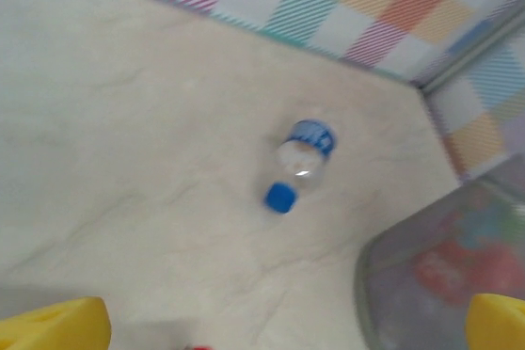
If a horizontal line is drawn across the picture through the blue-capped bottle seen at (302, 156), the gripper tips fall below it.
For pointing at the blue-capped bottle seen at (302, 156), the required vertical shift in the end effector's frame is down.
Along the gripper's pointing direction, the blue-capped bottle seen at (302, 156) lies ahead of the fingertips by 31 centimeters.
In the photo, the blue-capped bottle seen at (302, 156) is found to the right of the gripper.
